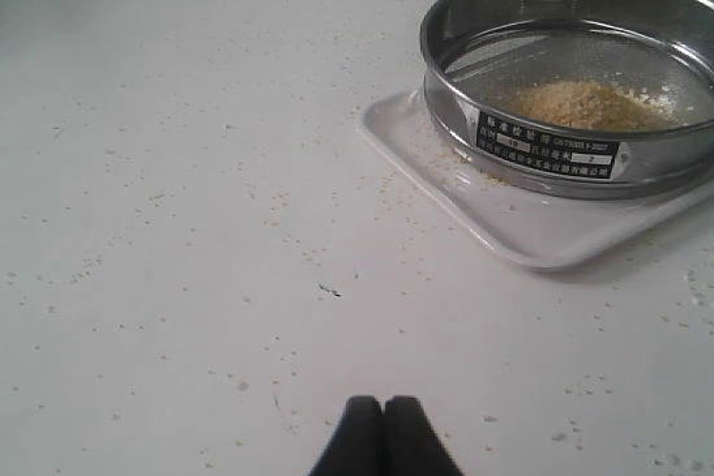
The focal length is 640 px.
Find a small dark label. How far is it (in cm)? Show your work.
Pixel: (529, 148)
Opposite edges: (476, 134), (614, 163)
Size in pixels = √((614 − 476)² + (163 − 134)²) = 141 px
Real size ≈ 7.4 cm
Distance = focal length × real size ÷ size in pixels = 640 × 7.4 ÷ 141 = 33.6 cm
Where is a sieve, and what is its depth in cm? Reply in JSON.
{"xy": [668, 46], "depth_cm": 44.1}
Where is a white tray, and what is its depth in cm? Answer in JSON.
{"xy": [535, 230], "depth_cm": 34.5}
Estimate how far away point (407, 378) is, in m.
0.277
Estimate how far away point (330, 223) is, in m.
0.359
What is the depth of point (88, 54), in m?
0.513
